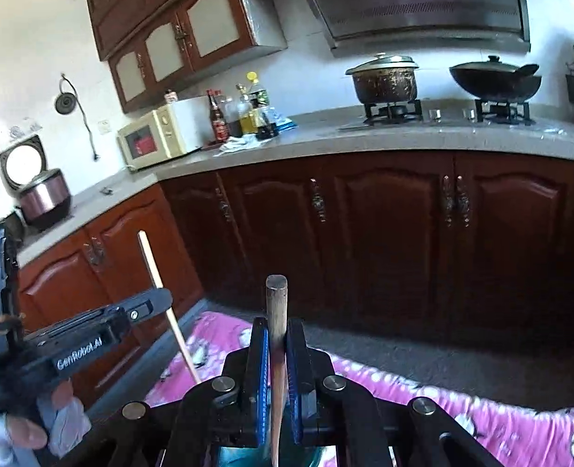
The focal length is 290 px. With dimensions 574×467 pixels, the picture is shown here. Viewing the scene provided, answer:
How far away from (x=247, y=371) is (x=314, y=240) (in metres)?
0.913

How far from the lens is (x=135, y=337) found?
1.149 metres

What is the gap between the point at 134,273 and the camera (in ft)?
3.738

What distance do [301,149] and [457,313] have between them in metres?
0.744

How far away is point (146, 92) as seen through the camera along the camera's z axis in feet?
4.438

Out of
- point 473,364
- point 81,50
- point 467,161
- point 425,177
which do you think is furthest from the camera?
point 81,50

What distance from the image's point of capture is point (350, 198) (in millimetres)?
846

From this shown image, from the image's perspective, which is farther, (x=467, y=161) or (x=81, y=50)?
(x=81, y=50)

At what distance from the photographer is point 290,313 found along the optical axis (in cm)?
125.4

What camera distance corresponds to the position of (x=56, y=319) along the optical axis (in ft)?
2.671

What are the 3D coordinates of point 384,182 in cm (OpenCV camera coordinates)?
(27.3, -14.4, 76.6)

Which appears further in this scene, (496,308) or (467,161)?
(496,308)

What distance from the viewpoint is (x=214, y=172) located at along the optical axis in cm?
104.5

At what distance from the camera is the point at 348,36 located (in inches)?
39.06

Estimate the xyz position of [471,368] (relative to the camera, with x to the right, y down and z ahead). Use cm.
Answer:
(68.6, 47.4, 81.1)

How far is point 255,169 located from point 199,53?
70.3cm

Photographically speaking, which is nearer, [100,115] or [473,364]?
[473,364]

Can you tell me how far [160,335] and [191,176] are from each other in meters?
0.794

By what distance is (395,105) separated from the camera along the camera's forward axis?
0.885m

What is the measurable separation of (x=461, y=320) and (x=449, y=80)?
3.083ft

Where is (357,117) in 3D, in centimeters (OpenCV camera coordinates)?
(28.5, -46.8, 107.0)

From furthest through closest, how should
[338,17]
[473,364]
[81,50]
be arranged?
[81,50], [338,17], [473,364]

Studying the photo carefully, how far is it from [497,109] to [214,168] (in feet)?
3.396
